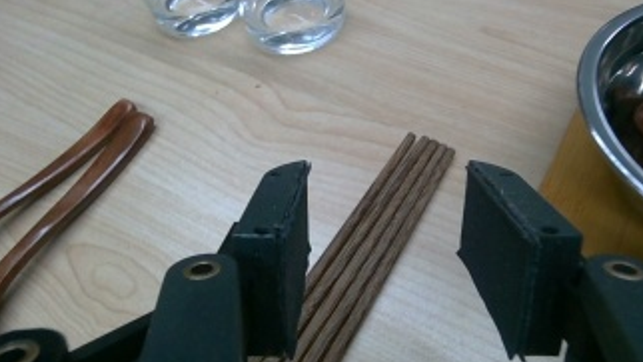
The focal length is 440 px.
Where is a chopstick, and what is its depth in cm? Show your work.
Location: (346, 279)
Endpoints: (321, 256), (376, 292)
Apparent size = √((376 − 321)² + (292 − 256)²) = 66 px
True size ≈ 2.7 cm
Depth = focal length × true size ÷ apparent size = 440 × 2.7 ÷ 66 = 18.0 cm
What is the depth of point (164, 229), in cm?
20.4
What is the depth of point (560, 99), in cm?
22.7
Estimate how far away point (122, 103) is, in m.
0.244
